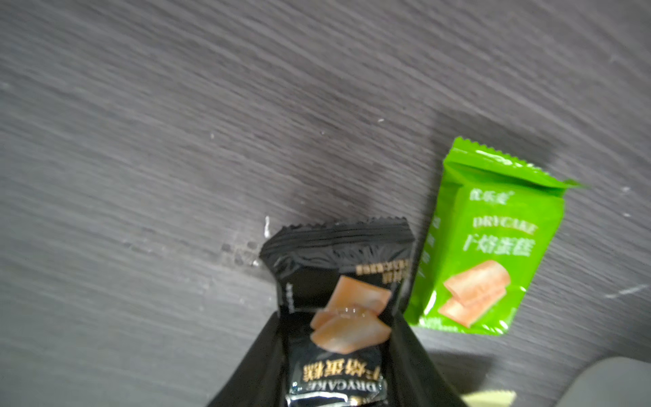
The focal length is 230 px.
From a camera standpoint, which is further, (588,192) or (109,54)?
(588,192)

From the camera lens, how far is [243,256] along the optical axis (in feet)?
0.333

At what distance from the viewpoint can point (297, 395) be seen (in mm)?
73

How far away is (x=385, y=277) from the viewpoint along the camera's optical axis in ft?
0.232

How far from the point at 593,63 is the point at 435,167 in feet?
0.219

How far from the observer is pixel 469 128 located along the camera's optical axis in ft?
0.295

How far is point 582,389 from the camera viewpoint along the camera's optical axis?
13.0 cm

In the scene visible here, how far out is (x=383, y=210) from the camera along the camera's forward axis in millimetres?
98

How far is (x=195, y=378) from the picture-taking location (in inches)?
4.72

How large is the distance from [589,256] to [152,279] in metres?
0.206

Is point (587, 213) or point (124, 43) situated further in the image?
point (587, 213)

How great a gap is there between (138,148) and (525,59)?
0.488 feet

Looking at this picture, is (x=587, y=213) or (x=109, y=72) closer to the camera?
(x=109, y=72)

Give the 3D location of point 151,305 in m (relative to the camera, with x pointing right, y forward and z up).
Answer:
(-0.083, 0.106, -0.047)

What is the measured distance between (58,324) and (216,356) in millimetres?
73

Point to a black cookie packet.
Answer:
[334,267]

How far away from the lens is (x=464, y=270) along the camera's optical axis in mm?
93

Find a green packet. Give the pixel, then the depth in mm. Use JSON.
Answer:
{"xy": [486, 246], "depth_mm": 89}

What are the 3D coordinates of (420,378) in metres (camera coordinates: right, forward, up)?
(0.025, 0.062, -0.046)
